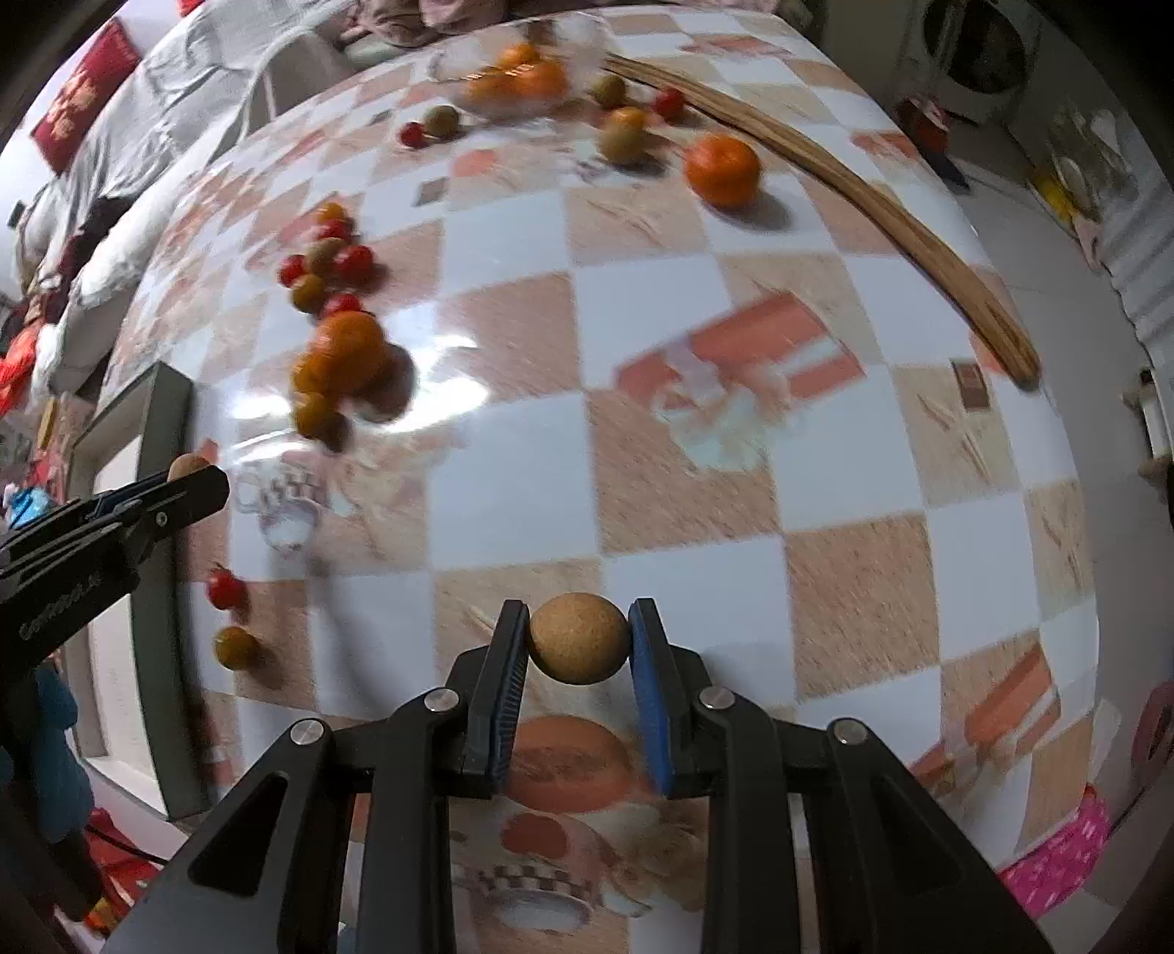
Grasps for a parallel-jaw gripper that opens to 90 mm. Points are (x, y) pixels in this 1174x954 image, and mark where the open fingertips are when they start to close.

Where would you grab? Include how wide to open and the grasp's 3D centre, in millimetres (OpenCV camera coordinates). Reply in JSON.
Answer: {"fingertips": [[227, 681], [265, 615]], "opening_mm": 54, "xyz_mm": [-165, 74, 171]}

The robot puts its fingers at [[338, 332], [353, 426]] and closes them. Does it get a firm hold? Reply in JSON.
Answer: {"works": true}

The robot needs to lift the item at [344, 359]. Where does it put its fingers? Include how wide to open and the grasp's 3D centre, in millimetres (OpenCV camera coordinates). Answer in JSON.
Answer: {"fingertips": [[310, 339], [373, 426]], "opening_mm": 77, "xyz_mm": [-113, -58, 186]}

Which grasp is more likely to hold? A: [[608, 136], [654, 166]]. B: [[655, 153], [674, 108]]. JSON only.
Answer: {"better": "A", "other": "finger_hits_object"}

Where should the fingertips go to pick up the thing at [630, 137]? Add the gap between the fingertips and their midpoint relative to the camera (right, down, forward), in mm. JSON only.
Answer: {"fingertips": [[580, 156], [666, 151]], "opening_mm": 47, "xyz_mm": [26, -190, 192]}

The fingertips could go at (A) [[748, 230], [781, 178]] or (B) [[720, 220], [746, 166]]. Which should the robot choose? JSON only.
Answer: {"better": "B", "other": "slips"}

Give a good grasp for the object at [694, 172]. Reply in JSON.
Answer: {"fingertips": [[663, 178], [781, 199]]}

